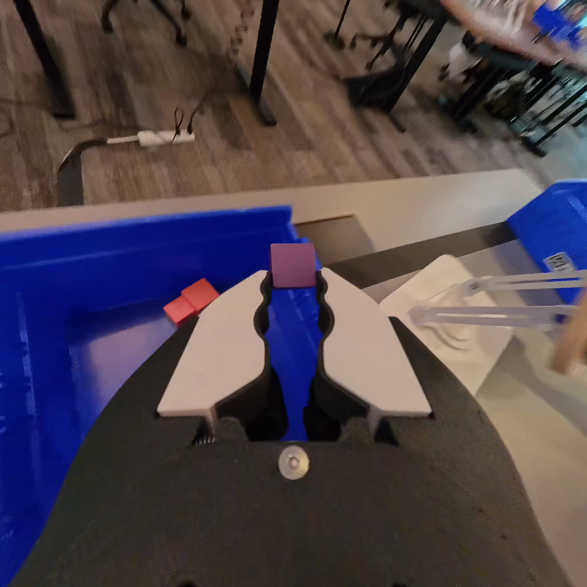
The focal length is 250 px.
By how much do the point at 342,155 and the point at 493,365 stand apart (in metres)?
1.733

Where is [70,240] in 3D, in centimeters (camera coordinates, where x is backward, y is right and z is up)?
(-15.7, -14.2, 3.4)

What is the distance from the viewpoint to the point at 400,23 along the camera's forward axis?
2.274 meters

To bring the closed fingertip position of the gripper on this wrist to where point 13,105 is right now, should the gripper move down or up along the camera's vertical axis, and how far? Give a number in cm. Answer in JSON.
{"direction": "up", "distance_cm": 80.1}

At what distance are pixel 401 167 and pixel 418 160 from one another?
0.862 ft

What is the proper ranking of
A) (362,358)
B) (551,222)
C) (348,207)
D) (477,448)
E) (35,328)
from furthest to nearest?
(551,222), (348,207), (35,328), (362,358), (477,448)

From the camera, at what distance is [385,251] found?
0.388 meters

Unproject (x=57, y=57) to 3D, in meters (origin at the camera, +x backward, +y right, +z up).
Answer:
(-1.252, -1.197, 1.199)

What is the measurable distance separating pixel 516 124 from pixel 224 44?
3649mm

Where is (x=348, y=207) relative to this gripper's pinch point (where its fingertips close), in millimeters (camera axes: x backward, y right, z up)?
(-260, 90, 130)

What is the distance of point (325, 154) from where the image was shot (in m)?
1.664

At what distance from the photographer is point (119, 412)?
6.2 cm

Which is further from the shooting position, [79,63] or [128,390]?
[79,63]

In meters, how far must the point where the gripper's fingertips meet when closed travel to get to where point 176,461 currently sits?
0.106

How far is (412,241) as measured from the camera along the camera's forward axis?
0.421m

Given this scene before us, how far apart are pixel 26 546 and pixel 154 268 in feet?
0.564

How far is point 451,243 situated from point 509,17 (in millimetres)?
2564

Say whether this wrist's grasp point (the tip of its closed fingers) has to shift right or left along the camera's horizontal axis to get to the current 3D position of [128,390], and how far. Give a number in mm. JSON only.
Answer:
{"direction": "left", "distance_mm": 45}

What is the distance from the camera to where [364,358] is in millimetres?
76

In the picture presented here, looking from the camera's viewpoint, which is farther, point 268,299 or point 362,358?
point 268,299

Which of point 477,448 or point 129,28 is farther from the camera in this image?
point 129,28

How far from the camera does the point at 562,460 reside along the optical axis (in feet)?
1.090

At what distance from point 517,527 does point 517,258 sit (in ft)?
2.087

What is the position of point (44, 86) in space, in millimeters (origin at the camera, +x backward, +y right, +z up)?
(-1156, -1170, 973)

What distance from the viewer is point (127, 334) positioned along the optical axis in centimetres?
22.7

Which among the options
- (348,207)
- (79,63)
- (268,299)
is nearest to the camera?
(268,299)

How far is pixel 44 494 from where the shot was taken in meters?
0.140
